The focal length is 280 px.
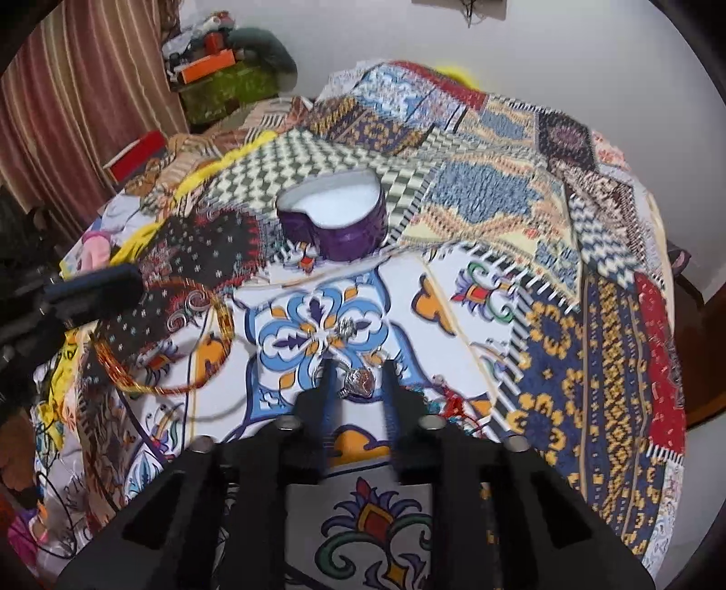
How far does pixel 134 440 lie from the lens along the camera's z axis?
0.094 metres

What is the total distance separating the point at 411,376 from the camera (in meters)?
0.131

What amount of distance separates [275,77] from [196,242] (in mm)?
1643

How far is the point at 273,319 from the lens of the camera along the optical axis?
157 mm

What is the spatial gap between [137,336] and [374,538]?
0.229 metres

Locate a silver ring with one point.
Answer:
[358, 382]

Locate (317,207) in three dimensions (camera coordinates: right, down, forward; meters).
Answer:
(-0.032, -0.081, 0.236)

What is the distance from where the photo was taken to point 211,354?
5.39 inches

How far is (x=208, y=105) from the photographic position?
1120mm

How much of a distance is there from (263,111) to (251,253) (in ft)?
3.024

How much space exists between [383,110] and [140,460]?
55.5cm

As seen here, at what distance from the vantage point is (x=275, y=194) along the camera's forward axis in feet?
0.963

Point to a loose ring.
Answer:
(347,326)

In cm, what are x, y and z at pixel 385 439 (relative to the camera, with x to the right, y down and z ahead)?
(1.4, 6.1, 11.2)

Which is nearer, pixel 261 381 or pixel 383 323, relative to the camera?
pixel 261 381

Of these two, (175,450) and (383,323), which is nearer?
(175,450)

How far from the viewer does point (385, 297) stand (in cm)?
16.2

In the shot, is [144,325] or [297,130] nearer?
[144,325]

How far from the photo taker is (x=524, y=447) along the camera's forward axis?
0.063 m
